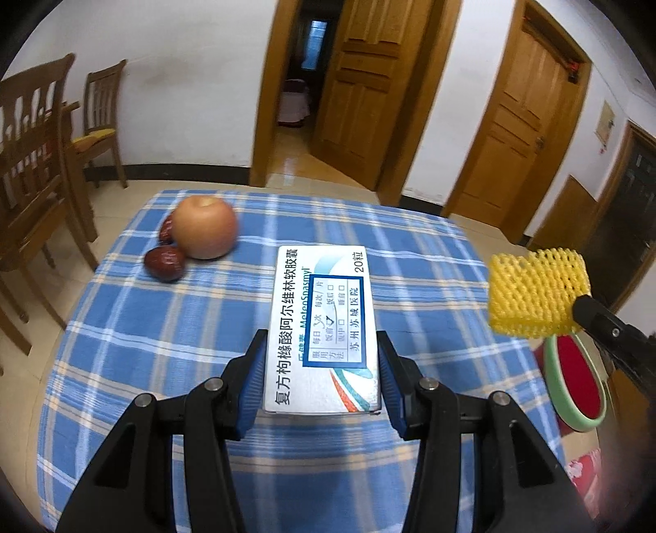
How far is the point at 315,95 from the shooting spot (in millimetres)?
3107

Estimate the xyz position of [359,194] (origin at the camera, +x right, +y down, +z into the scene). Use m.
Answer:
(0.241, -0.539, 1.712)

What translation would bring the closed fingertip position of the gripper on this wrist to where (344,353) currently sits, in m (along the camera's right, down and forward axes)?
(0.009, 0.000, -0.026)

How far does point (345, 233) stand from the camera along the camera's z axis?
336 mm

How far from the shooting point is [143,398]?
2.37 inches

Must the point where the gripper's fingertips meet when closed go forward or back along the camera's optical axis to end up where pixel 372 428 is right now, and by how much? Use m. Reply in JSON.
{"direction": "forward", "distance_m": 0.034}

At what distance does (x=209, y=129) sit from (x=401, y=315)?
5.037 ft

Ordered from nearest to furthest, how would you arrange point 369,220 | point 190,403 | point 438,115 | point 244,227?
point 190,403 → point 244,227 → point 369,220 → point 438,115

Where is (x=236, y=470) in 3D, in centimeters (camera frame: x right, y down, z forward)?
(-6.0, 13.4, 12.3)

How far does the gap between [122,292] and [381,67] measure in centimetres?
188.9

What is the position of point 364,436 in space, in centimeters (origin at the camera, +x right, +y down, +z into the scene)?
(3.0, 12.4, 15.9)

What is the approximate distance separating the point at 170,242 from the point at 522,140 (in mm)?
2331

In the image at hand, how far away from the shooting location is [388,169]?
5.165ft

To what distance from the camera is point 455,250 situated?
1.199 ft

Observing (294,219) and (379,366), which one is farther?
(294,219)

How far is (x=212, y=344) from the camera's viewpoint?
0.19 metres

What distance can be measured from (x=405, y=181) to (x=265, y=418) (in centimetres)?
160.8

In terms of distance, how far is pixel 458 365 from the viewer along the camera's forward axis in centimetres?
21.7

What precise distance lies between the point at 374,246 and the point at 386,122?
1.55 m

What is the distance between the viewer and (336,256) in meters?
0.13

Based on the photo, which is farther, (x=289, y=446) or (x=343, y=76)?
(x=343, y=76)

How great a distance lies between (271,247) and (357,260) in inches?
6.96

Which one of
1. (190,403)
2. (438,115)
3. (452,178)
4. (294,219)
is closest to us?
(190,403)

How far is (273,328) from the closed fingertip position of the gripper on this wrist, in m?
0.03

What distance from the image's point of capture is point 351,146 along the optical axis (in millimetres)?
1793

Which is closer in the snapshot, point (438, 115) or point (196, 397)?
point (196, 397)

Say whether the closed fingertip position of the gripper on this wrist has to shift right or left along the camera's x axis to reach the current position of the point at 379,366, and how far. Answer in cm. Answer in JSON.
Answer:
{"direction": "right", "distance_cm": 2.3}
